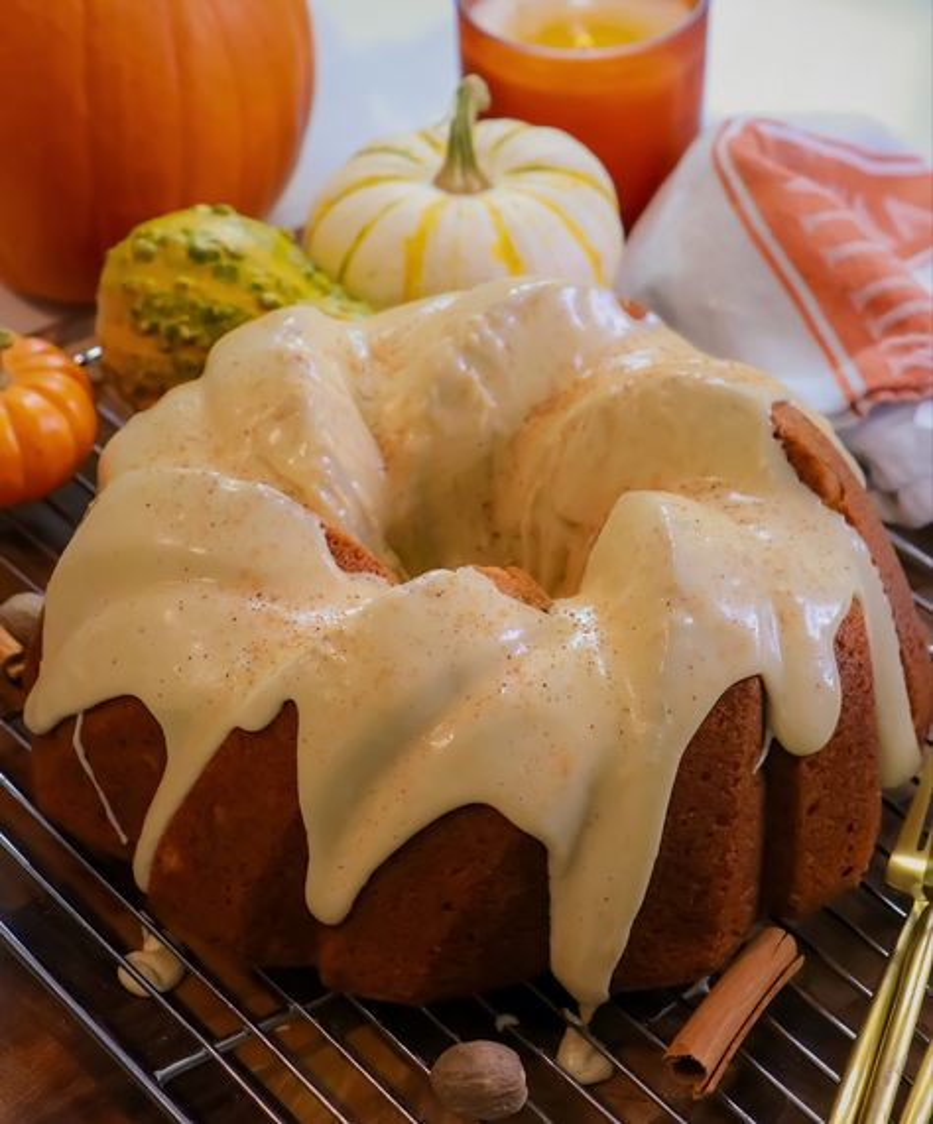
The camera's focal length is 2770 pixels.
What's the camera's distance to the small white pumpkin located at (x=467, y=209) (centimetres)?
90.7 centimetres.

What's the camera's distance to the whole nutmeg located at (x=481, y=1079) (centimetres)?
68.3 centimetres.

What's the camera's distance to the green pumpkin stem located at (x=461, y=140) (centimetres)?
91.6 centimetres.

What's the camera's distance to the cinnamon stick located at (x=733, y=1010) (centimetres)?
69.7 centimetres.

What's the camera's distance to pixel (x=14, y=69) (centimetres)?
91.9 centimetres.

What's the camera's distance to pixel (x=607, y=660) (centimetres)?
69.1 centimetres.

